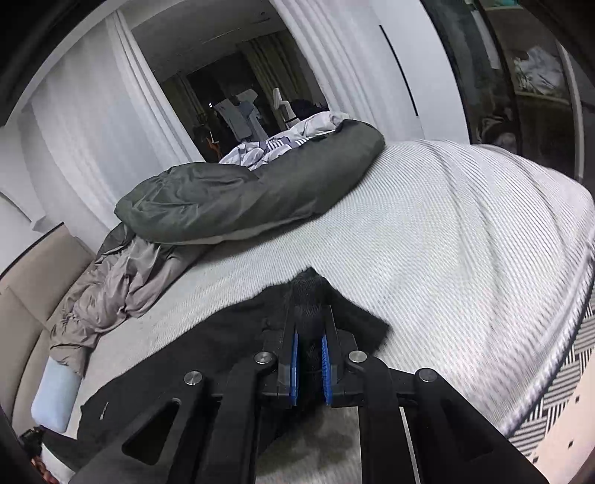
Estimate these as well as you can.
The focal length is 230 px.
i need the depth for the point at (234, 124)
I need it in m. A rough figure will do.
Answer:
3.33 m
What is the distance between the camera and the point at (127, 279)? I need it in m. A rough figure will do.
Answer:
0.68 m
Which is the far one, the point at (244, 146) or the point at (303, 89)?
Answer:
the point at (303, 89)
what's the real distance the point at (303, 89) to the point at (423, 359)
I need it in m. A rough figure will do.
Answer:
4.72 m
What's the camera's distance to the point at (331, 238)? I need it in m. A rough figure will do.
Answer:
0.51 m
